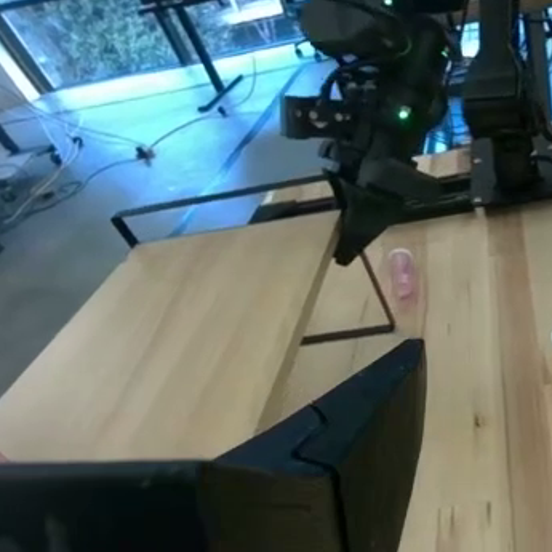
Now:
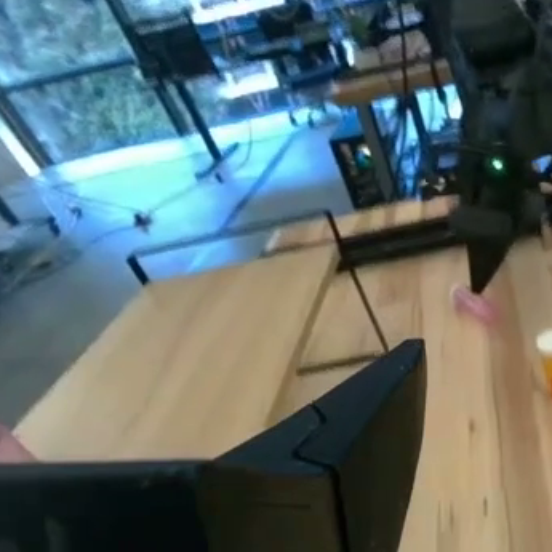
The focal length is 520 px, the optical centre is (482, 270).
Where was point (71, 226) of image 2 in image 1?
[72, 156]
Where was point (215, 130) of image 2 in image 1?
[218, 60]
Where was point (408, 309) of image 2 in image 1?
[414, 282]
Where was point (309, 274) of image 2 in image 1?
[310, 244]
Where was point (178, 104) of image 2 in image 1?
[179, 30]
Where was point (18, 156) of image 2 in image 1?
[16, 79]
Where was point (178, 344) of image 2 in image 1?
[160, 327]
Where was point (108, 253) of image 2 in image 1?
[110, 186]
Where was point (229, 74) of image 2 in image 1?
out of view
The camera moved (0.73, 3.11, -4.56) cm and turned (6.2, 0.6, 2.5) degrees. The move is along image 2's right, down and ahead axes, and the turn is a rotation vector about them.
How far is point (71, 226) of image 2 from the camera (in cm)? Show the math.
Same point in image 1: (72, 156)
Lens distortion: too large to triangulate
Depth: about 361.8 cm
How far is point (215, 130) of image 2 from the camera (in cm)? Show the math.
Same point in image 1: (218, 60)
Lens distortion: small
Without the rotation = (218, 60) rotated by (-6.2, -0.6, -2.5) degrees = (213, 133)
Parallax in y = 133 - 130 = 3 px, too small to triangulate
Depth: about 414.8 cm
